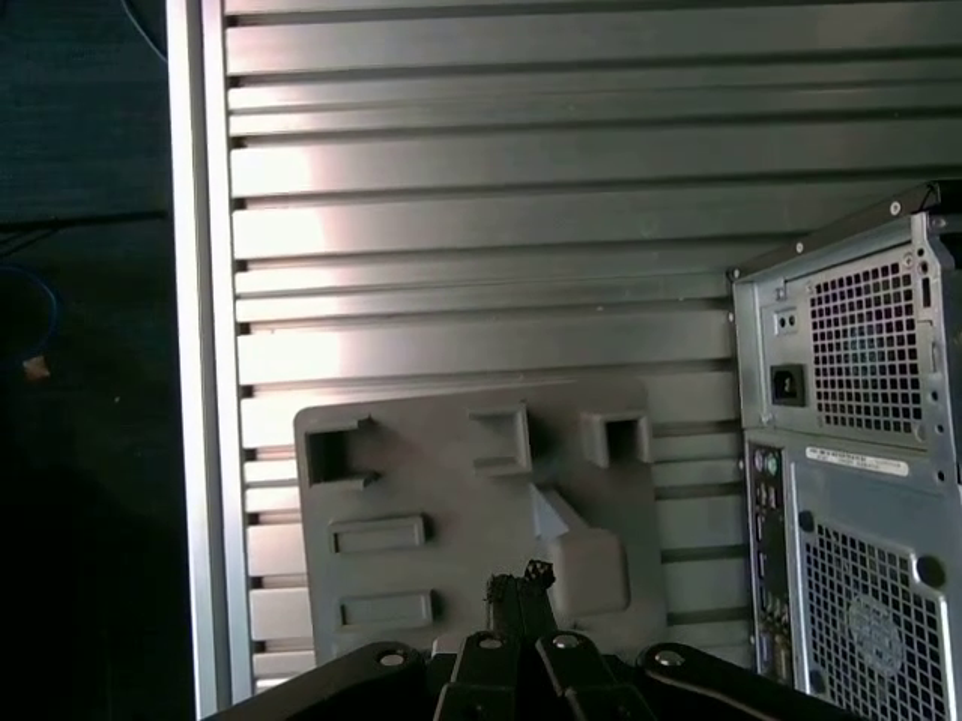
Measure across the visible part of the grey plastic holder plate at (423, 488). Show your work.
Actual size ≈ 21.5 cm
Opposite edges: (306, 544), (653, 514)
Apparent size = √((653 − 306)² + (544 − 514)²) = 348 px
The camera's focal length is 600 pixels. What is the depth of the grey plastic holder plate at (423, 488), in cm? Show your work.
Depth = focal length × actual size / apparent size = 600 × 21.5 / 348 = 37.1 cm
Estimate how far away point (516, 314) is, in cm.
37.7
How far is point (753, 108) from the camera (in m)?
0.383
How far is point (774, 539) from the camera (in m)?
0.337
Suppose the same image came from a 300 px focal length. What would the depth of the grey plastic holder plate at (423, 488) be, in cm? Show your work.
Depth = focal length × actual size / apparent size = 300 × 21.5 / 348 = 18.5 cm
